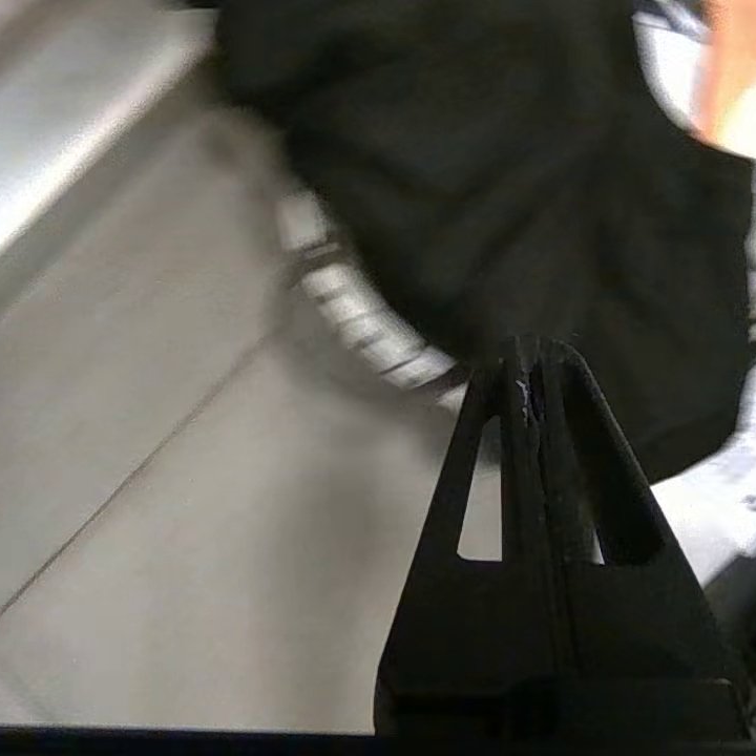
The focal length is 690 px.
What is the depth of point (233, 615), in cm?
76.0
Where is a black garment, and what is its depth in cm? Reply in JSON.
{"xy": [542, 213], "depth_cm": 38.8}
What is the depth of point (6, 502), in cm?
76.8
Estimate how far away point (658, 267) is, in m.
0.42
